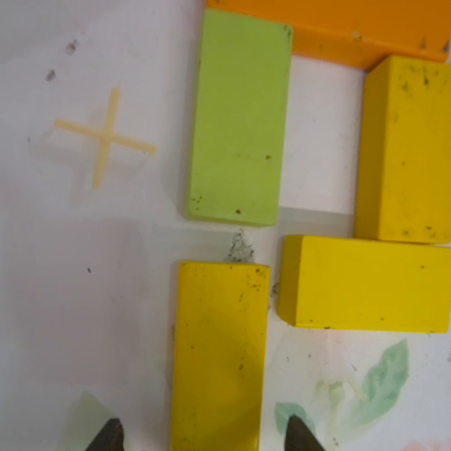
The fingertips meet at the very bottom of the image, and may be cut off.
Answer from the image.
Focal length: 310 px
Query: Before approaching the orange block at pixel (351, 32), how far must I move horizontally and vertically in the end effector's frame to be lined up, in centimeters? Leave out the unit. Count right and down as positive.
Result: [+4.9, -10.7]
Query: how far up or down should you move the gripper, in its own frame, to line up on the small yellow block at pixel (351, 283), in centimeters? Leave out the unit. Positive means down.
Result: -3.4
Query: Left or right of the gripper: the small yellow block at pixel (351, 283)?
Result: right
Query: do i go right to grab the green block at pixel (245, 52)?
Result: Yes
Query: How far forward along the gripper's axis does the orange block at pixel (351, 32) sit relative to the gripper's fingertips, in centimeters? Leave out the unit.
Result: 6.3
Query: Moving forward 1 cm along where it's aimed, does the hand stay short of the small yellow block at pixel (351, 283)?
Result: Yes
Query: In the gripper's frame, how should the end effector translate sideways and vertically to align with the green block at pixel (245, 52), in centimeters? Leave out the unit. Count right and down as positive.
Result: [+1.2, -10.1]
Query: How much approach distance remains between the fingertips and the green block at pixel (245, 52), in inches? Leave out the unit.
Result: 2.1
